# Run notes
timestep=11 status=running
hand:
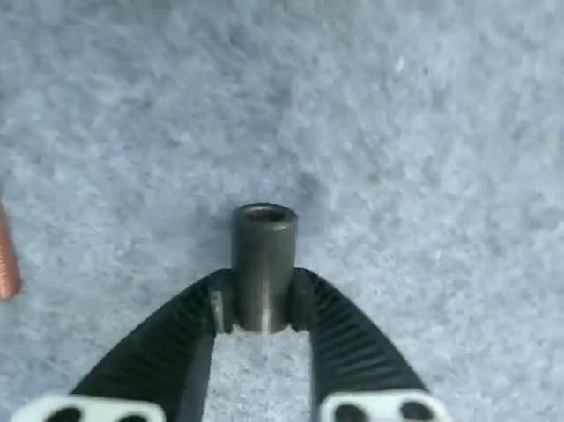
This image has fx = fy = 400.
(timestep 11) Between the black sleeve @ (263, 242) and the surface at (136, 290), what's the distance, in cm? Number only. 5.0
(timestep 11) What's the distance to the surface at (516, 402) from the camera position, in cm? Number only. 15.4
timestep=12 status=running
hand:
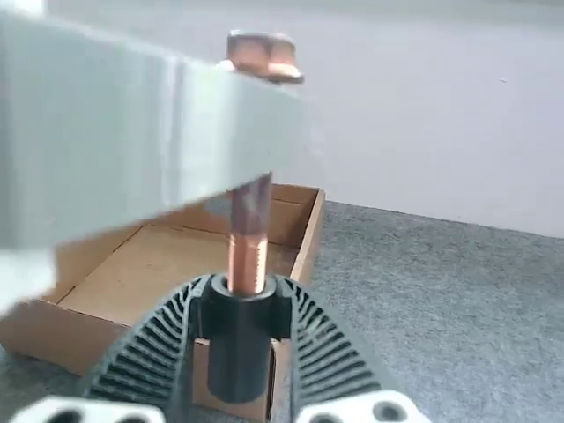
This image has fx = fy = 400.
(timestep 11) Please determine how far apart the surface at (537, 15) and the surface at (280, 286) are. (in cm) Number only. 9.9
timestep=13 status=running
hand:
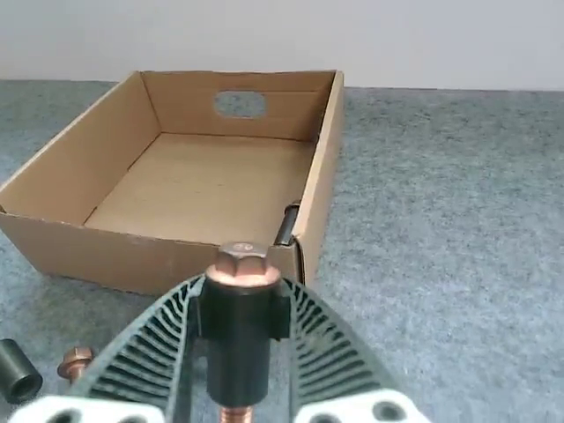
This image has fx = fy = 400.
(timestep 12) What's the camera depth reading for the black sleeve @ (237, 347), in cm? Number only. 10.9
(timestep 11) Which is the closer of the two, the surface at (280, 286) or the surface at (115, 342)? surface at (280, 286)
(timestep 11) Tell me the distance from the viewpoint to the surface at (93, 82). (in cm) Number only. 10.6
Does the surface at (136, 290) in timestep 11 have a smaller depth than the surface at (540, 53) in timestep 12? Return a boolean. True
